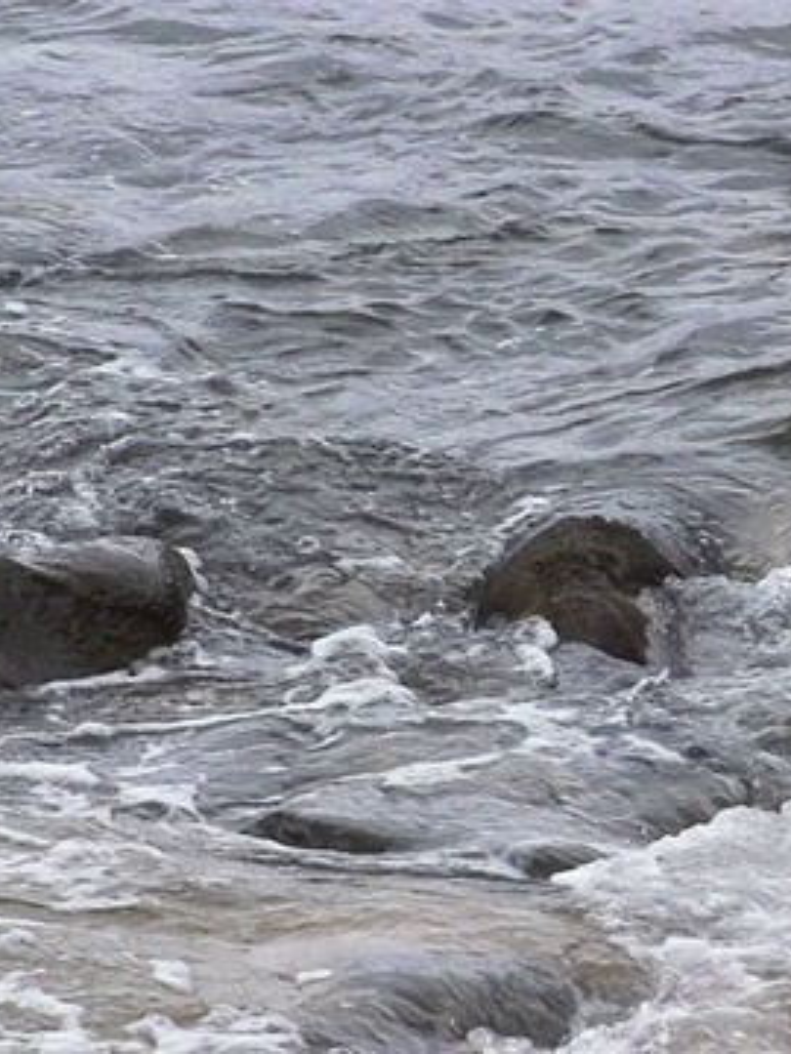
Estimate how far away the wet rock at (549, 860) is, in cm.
1410.2
